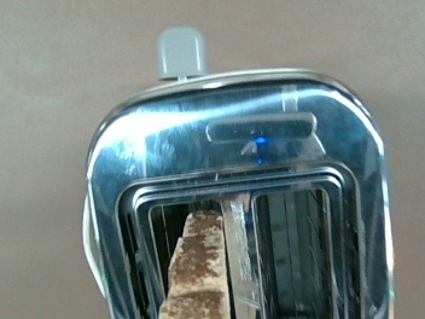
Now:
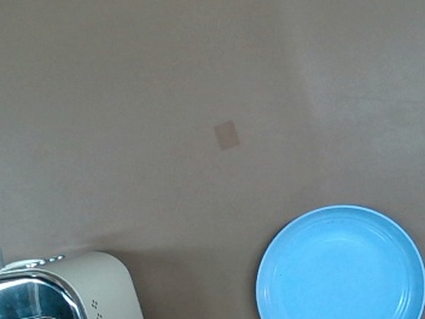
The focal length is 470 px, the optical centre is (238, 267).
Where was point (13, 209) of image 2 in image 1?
[162, 6]
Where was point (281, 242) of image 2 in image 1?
out of view
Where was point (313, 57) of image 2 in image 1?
out of view
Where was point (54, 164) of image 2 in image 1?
out of view
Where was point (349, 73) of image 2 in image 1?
out of view
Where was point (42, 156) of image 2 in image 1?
out of view
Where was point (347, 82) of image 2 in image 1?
out of view
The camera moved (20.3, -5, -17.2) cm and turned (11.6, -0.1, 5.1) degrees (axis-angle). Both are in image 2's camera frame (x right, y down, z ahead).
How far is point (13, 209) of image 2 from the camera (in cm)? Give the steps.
Same point in image 1: (162, 6)
Lens distortion: small
Corrected for the turn = (162, 6) rotated by (-11.6, 0.1, -5.1) degrees = (152, 126)
Shift in x = 152 - 13 = 139 px
Pixels from centre = 152 - 238 = -86 px
Depth = (focal length * move right - pixels from centre * move ahead) / shift = (470 * 20.3 - (-86) * (-17.2)) / 139 = (9541 - 1479.2) / 139 = 8061.8 / 139 = 58.0 cm
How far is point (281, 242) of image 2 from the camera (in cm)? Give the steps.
Same point in image 1: out of view, so can't triangulate
Depth: about 55.3 cm
